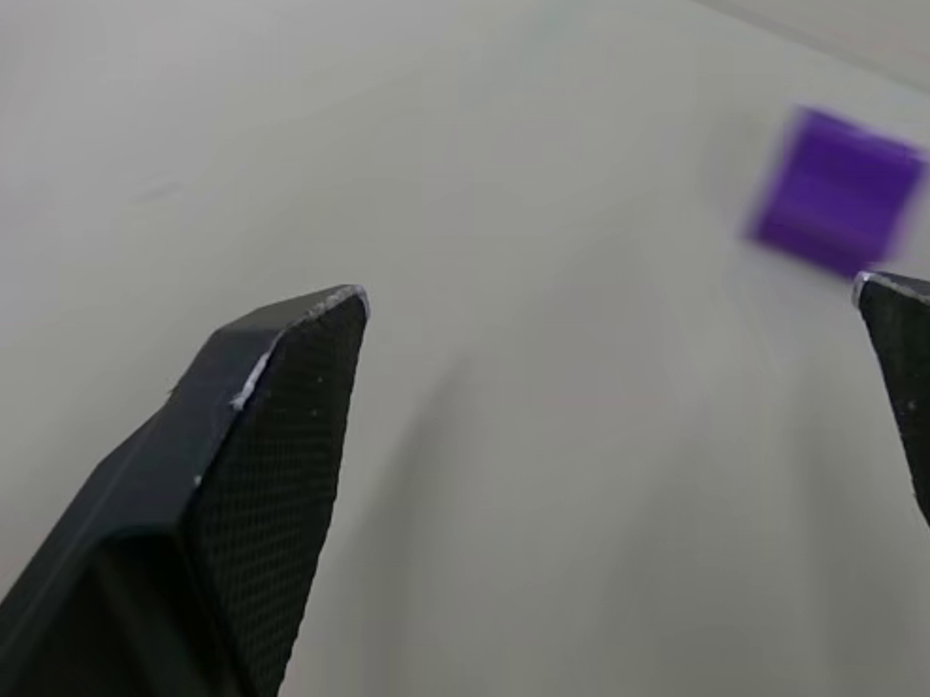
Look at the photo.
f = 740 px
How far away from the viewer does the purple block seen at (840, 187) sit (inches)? 6.4 in
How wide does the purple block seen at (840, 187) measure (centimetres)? 2.9 cm
